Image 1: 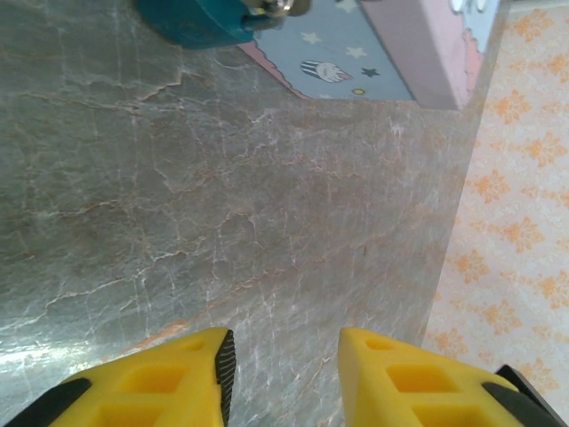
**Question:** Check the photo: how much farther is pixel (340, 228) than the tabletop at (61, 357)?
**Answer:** Approx. 13.3 centimeters

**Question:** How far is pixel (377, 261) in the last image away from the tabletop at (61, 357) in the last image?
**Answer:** Approx. 25.8 centimeters

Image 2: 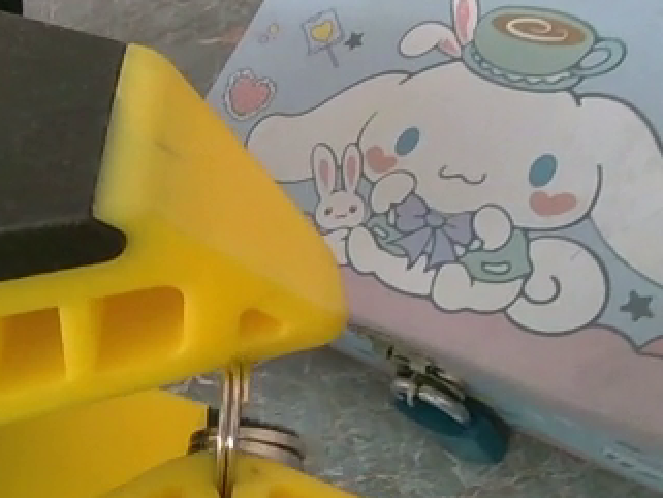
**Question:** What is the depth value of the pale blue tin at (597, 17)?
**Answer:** Approx. 19.4 centimeters

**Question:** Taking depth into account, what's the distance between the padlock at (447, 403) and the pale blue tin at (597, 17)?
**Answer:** Approx. 9.9 centimeters

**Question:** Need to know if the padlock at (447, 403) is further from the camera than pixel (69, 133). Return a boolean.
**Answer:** True

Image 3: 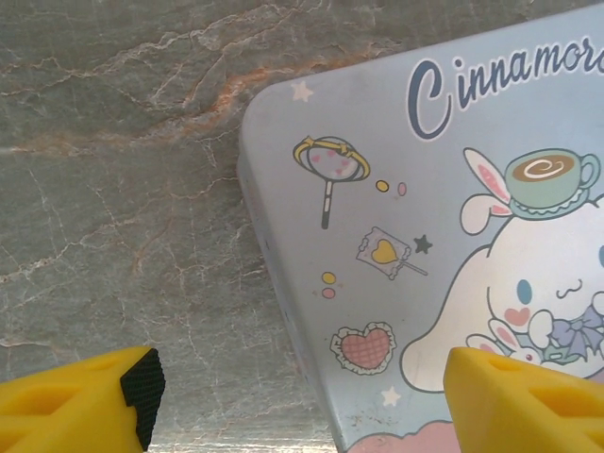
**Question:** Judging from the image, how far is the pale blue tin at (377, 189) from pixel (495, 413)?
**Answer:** Approx. 6.1 centimeters

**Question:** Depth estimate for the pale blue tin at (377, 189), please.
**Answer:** Approx. 10.7 centimeters

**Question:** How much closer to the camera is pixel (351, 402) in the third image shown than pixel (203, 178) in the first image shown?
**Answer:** 2.9 centimeters

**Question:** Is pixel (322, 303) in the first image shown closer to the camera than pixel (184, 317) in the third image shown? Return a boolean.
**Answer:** False

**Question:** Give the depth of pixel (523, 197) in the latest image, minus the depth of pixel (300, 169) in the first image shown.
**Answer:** -6.8 centimeters

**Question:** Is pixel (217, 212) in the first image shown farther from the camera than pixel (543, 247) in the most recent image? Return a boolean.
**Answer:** True

